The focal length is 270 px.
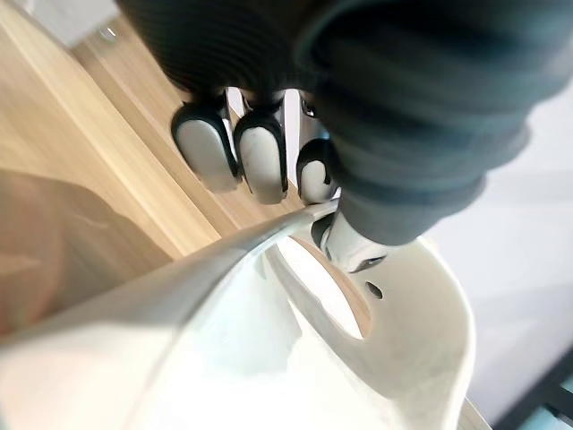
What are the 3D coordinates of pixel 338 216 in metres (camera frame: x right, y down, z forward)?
(0.014, -0.002, 0.084)

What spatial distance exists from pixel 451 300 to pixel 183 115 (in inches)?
4.90

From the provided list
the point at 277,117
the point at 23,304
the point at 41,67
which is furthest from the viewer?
the point at 41,67

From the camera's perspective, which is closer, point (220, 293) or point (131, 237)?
point (220, 293)

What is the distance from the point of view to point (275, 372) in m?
0.134

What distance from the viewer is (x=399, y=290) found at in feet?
0.421

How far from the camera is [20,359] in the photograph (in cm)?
8.2

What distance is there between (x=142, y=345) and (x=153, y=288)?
2.3 centimetres

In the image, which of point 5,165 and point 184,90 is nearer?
point 184,90

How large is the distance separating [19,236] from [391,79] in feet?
0.538

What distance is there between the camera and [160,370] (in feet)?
0.199

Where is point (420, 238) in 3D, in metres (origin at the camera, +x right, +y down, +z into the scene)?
(0.051, 0.006, 0.111)

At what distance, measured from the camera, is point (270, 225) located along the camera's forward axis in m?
0.104

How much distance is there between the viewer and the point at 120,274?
5.07 inches

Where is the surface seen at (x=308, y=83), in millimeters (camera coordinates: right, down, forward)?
(3, -33, 63)

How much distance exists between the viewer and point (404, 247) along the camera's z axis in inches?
4.45

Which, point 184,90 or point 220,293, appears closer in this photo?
point 184,90

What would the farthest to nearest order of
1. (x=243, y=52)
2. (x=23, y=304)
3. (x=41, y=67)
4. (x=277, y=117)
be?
(x=41, y=67), (x=23, y=304), (x=277, y=117), (x=243, y=52)

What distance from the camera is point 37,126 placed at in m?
0.137

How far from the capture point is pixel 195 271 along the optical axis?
0.354 ft

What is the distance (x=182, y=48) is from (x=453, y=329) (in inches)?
5.41

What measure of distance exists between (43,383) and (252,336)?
0.073m

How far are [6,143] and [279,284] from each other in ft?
0.498
